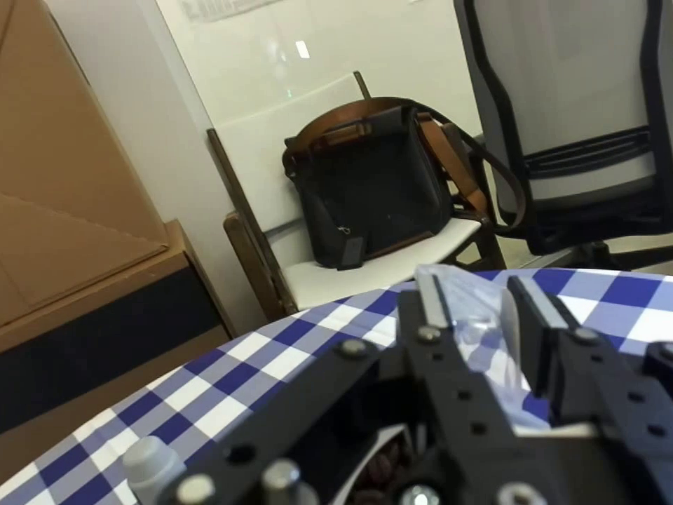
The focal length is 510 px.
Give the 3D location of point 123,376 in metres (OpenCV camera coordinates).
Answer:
(-0.442, 0.261, 1.116)

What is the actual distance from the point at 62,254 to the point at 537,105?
41.94 inches

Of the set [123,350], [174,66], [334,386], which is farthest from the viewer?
[174,66]

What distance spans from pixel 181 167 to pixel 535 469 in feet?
4.138

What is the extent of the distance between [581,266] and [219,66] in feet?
4.831

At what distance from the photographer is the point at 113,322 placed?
108.6 cm

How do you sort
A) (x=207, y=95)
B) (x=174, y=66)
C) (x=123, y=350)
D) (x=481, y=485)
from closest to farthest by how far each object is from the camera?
(x=481, y=485), (x=123, y=350), (x=174, y=66), (x=207, y=95)

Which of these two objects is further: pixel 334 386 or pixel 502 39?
pixel 502 39

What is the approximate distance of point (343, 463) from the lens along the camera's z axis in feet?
0.372

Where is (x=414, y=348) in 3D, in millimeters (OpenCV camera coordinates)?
(19, 23, 121)

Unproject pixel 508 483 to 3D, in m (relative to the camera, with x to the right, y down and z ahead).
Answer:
(0.025, 0.033, 0.072)

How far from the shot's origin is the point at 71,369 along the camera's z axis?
1085 mm

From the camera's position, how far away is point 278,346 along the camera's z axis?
0.626 meters

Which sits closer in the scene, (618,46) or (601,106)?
(618,46)

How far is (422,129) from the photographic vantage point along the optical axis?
3.850 feet

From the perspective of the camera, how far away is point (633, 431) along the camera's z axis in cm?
8.5

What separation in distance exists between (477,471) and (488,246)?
3.594 ft

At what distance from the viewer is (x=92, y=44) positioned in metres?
1.140

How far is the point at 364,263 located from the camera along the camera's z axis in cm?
113.4

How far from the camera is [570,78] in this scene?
110.9 centimetres

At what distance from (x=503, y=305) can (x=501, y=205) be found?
1189 millimetres

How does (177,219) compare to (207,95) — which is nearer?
(177,219)

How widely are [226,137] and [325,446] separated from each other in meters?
1.253
